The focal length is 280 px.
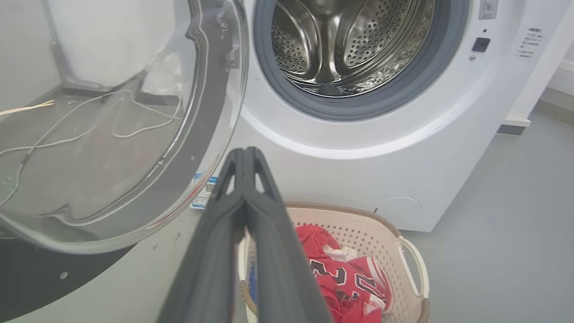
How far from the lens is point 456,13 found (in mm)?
441

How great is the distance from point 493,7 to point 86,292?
0.891m

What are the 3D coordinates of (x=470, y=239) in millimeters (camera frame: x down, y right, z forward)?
(203, 479, 792)

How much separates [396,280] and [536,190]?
2.543ft

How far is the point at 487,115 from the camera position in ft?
1.757

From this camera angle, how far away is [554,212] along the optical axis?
913mm

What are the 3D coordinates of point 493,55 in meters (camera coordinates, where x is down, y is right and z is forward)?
(-0.177, 0.346, 0.481)

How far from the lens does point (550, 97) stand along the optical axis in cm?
154.8

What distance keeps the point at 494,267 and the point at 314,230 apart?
0.469 m

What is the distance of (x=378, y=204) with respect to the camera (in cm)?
68.4

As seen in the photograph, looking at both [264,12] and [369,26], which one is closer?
[264,12]

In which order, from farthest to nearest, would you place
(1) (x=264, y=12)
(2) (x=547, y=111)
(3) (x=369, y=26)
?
(2) (x=547, y=111)
(3) (x=369, y=26)
(1) (x=264, y=12)

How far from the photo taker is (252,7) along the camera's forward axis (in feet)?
1.412

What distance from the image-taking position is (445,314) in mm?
623

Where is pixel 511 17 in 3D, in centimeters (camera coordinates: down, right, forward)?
(-22.4, 35.0, 44.0)

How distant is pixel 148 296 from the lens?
1.822ft

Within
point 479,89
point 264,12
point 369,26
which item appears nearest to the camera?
point 264,12

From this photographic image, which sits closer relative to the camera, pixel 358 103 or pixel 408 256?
pixel 358 103

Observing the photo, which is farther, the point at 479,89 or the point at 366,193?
the point at 366,193

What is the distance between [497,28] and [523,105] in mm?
952

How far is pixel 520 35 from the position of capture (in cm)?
44.5

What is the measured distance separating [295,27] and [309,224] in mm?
556
